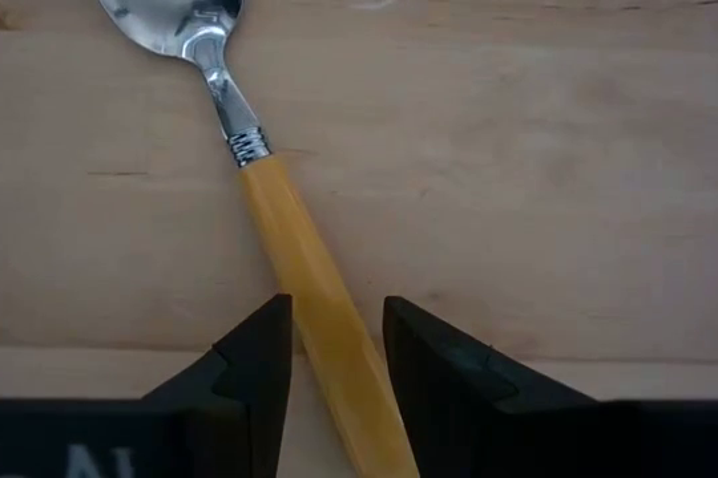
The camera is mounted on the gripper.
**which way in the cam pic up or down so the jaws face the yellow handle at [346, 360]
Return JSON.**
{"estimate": "down"}

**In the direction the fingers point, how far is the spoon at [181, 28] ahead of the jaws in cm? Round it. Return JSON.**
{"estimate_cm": 4}

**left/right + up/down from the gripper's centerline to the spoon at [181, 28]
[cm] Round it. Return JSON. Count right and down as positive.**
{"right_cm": -4, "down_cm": -7}

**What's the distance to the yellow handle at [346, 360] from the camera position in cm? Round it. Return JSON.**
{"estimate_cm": 11}

